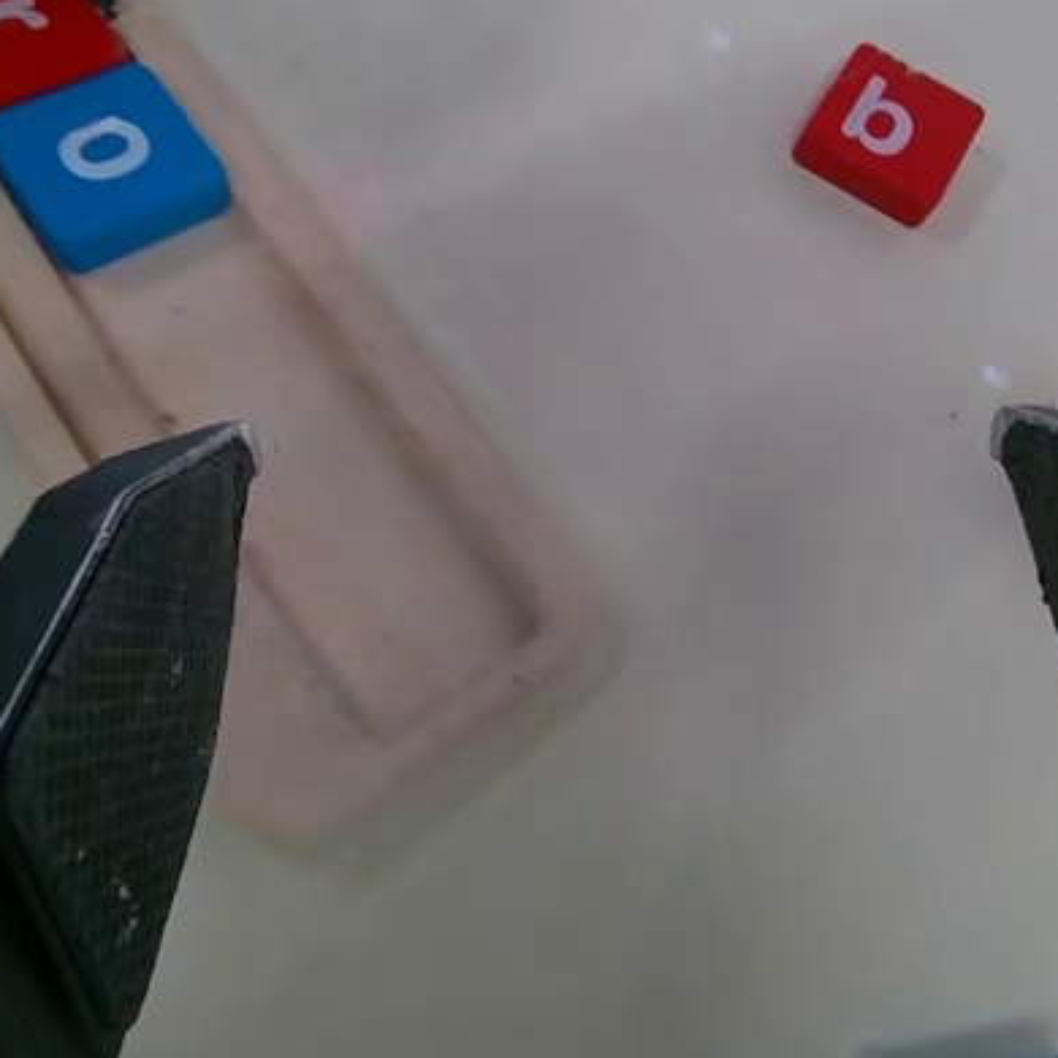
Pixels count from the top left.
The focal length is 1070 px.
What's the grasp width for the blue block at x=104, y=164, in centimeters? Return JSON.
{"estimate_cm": 3.3}
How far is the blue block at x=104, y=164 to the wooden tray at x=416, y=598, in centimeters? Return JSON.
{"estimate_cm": 9.4}
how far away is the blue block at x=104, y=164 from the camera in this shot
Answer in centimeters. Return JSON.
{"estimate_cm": 18.6}
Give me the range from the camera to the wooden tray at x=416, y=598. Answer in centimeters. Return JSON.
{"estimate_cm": 16.5}
